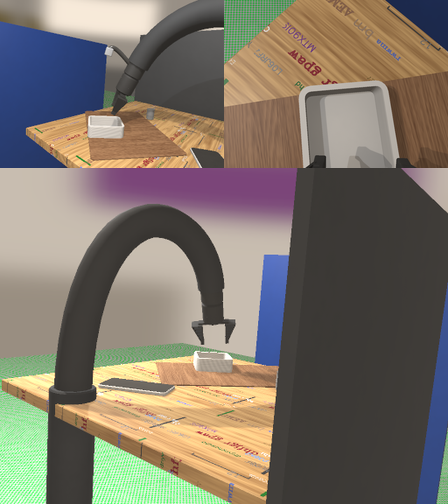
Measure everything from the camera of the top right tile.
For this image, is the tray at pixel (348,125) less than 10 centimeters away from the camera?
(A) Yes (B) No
(B)
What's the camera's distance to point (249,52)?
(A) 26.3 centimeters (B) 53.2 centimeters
(A)
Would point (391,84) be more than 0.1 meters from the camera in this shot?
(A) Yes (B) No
(A)
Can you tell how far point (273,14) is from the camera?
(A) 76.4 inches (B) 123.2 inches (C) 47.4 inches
(C)
